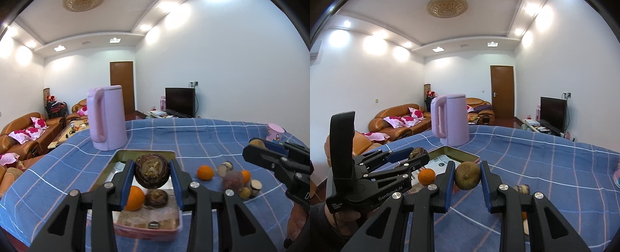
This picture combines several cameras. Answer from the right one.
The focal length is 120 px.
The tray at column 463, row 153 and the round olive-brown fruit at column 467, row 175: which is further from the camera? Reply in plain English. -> the tray
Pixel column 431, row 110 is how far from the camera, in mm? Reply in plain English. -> Estimated at 428 mm.
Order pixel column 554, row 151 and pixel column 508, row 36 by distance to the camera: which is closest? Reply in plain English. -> Pixel column 554, row 151 is the nearer one.
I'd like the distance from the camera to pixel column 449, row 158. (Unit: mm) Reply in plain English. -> It's about 400 mm away.
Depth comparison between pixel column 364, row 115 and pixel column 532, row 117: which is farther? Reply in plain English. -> Farther: pixel column 532, row 117
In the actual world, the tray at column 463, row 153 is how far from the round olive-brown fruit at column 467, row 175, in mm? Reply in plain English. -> Around 256 mm, point to point.
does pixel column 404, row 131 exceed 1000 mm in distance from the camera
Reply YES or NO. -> YES
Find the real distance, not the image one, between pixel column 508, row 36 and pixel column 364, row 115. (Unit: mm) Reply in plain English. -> ~4334 mm
